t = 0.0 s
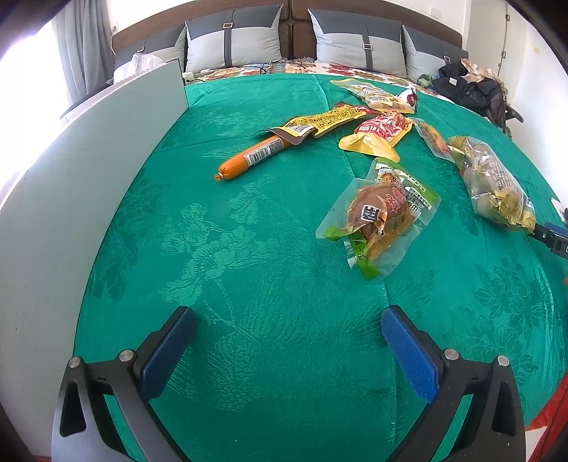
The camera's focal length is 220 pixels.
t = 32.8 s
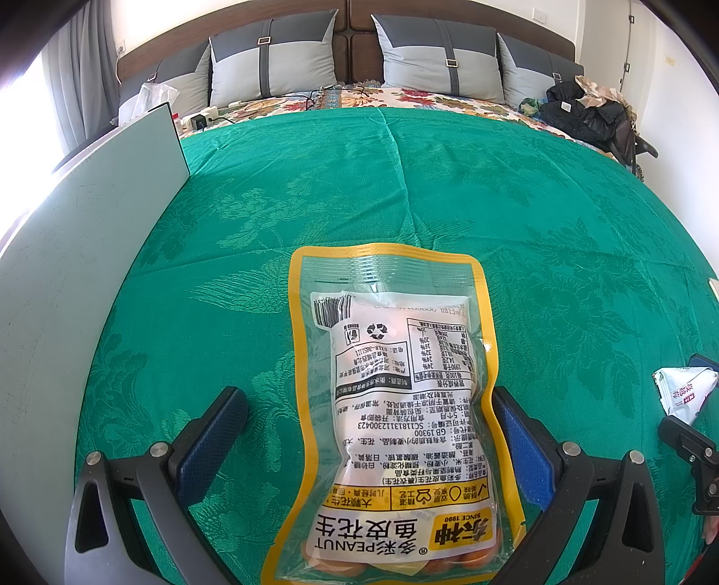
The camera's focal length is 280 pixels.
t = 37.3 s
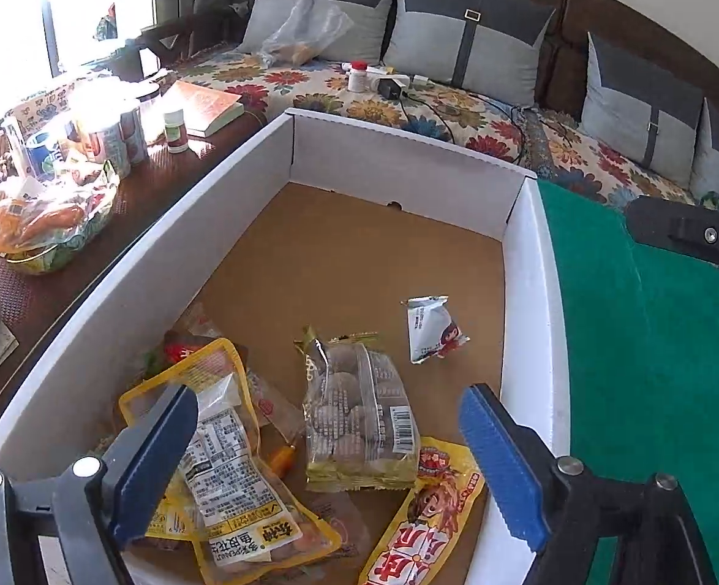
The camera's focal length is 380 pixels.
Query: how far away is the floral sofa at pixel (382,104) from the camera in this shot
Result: 35.8 inches.
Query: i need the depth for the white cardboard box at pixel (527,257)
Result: 13.3 inches.
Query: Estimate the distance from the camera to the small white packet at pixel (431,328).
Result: 11.9 inches.
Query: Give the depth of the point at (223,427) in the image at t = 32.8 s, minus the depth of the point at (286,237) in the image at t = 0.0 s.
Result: -2.1 inches.
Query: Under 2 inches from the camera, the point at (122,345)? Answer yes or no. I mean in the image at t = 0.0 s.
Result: No.
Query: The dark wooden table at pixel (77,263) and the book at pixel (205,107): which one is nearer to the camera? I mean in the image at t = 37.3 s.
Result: The dark wooden table.
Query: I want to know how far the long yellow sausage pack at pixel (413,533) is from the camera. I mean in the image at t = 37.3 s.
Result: 8.2 inches.
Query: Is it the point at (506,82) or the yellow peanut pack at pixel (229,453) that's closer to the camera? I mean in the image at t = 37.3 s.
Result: The yellow peanut pack at pixel (229,453).
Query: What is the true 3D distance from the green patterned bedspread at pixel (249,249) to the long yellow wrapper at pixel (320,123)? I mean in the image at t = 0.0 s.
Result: 6.4 inches.
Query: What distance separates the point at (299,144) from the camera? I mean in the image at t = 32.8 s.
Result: 10.7 inches.
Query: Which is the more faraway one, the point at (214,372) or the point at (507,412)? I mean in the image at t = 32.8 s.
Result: The point at (214,372).
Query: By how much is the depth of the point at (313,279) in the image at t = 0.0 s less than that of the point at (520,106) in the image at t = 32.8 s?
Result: 26.6 inches.
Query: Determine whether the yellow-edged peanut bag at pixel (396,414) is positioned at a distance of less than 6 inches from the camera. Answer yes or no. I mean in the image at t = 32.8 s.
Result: Yes.
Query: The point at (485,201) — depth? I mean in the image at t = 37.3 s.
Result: 16.7 inches.
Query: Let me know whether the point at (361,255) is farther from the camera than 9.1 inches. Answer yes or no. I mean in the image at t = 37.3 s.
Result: Yes.
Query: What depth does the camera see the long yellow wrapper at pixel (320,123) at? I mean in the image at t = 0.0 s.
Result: 8.1 inches.
